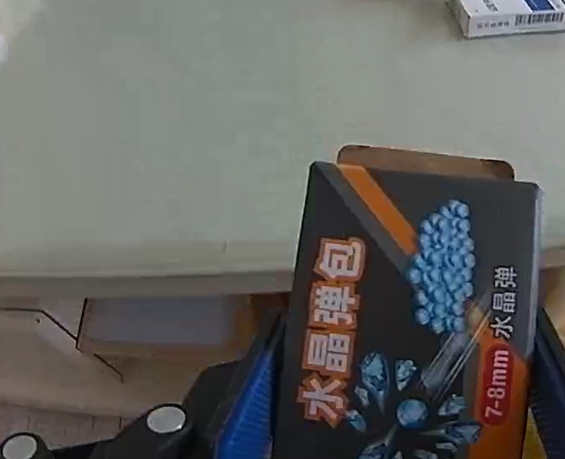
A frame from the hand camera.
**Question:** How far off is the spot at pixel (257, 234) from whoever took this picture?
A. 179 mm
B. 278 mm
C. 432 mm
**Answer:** B

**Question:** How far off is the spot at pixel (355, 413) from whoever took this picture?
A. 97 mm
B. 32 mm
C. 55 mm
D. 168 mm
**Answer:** A

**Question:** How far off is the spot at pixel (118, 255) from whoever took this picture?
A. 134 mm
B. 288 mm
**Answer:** B

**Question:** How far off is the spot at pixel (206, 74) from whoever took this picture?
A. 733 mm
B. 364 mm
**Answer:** B

